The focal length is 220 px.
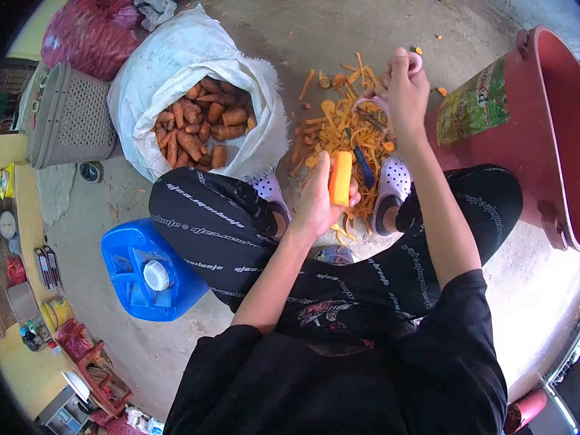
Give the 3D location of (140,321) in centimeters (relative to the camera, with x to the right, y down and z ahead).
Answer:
(-81.2, 54.6, 89.5)

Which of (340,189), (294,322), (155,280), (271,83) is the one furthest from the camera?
(271,83)

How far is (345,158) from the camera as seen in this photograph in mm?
288

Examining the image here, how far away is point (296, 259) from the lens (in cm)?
32.7

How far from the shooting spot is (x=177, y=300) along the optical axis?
0.467 meters

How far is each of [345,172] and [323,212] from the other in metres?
0.063

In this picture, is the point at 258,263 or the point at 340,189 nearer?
the point at 340,189

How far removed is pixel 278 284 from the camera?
0.322 metres

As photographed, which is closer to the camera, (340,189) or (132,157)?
(340,189)

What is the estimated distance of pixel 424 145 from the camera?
23.2cm

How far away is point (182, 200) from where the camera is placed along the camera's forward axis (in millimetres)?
289

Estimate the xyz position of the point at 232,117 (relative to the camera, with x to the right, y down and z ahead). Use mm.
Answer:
(-180, -306, 620)

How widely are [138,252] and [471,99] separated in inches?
32.34

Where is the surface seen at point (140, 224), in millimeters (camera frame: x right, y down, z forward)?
(-356, 17, 441)

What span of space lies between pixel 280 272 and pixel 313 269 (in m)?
0.090

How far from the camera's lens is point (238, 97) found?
0.610 metres

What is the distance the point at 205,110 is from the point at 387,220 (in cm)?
68.3

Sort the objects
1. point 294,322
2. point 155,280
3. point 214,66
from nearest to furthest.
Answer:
point 294,322, point 155,280, point 214,66

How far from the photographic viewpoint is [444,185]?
0.776ft

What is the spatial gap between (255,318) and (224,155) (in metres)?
0.538

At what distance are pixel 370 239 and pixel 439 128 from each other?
41.0cm

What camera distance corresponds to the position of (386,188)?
60.2cm

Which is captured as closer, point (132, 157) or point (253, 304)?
point (253, 304)
